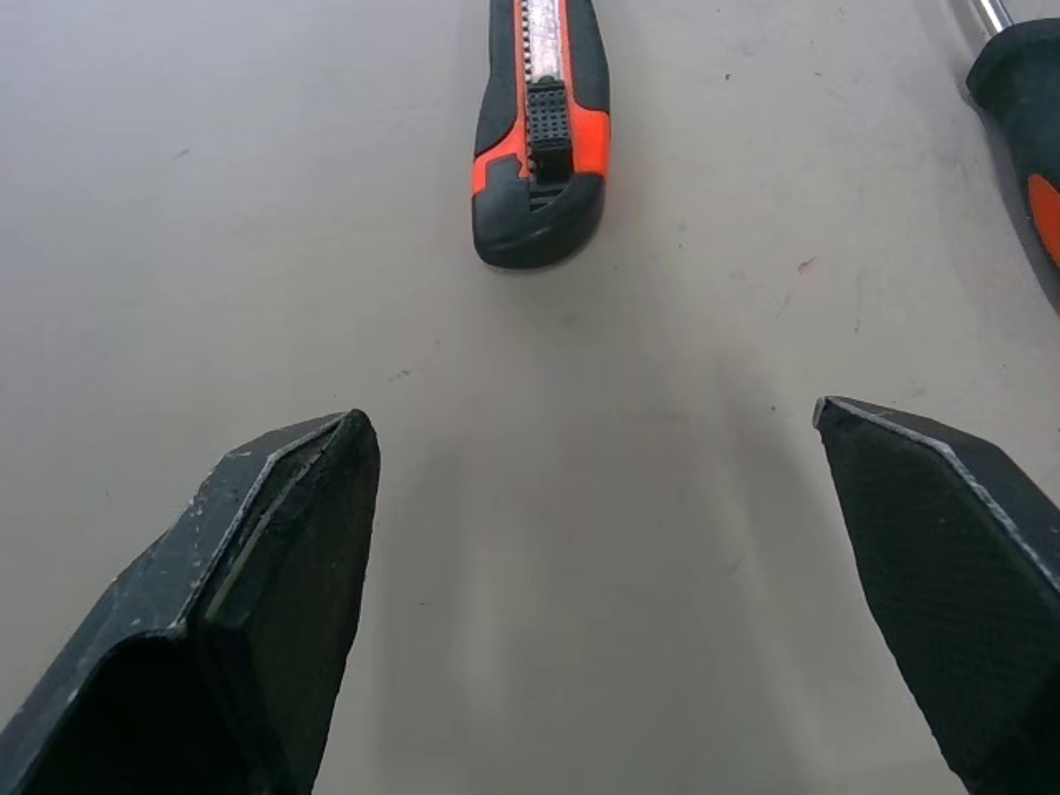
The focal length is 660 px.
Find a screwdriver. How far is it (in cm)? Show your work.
Pixel: (542, 139)
Opposite edges: (478, 131), (608, 137)
Apparent size = √((608 - 478)² + (137 - 131)²) = 130 px
Real size ≈ 3.6 cm
Distance from the camera = focal length · real size / apparent size = 660 · 3.6 / 130 = 18.3 cm
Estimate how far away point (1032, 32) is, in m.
0.18
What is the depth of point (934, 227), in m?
0.17
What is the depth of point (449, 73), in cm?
19.7
